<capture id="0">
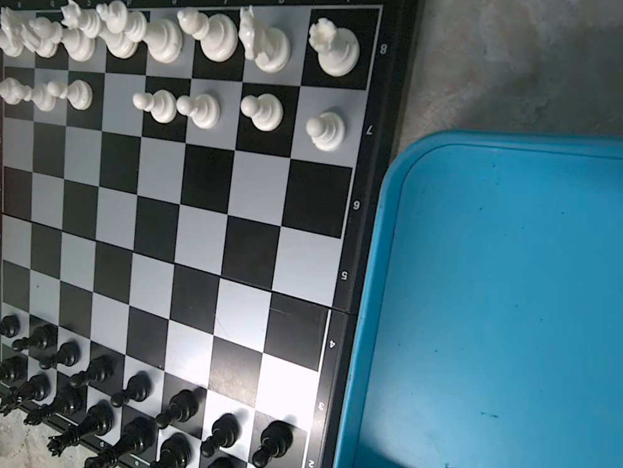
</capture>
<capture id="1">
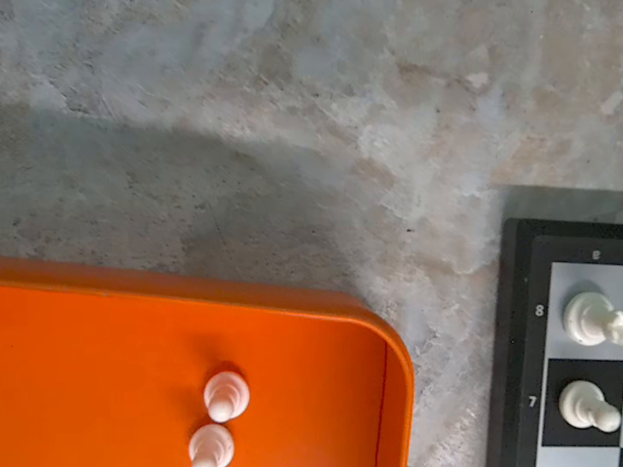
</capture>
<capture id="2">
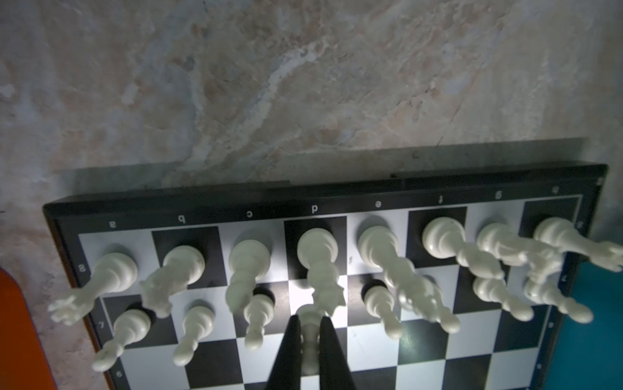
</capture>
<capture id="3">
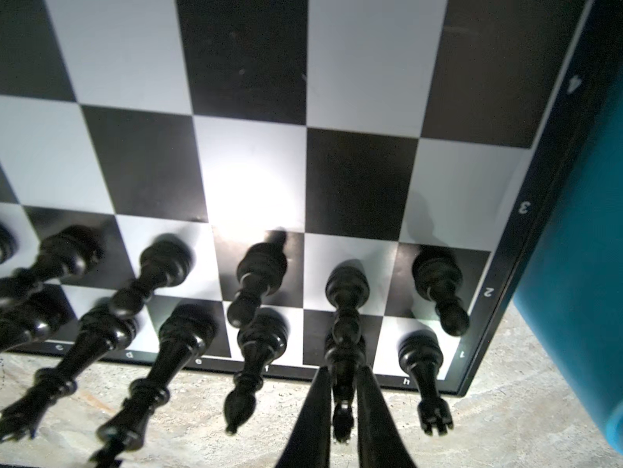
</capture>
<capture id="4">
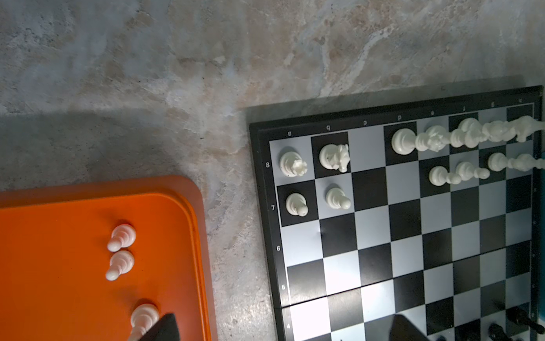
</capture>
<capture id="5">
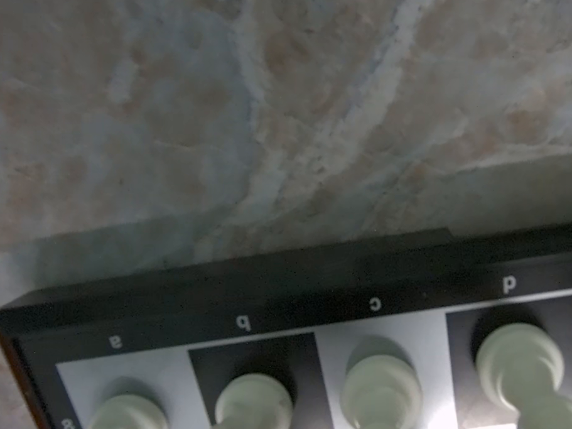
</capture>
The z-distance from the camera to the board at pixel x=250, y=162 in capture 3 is 81 mm.
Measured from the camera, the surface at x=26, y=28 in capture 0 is 242 mm away.
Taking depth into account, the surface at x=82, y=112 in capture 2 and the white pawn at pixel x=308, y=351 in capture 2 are 144 mm apart.
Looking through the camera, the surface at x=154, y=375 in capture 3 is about 96 mm away.
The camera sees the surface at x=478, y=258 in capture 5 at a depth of 89 mm.
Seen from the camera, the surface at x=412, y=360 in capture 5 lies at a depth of 96 mm.
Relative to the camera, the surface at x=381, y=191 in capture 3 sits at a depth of 79 mm.
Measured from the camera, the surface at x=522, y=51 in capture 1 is 219 mm away.
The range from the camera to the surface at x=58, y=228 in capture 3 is 102 mm.
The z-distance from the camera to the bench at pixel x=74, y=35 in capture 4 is 188 mm.
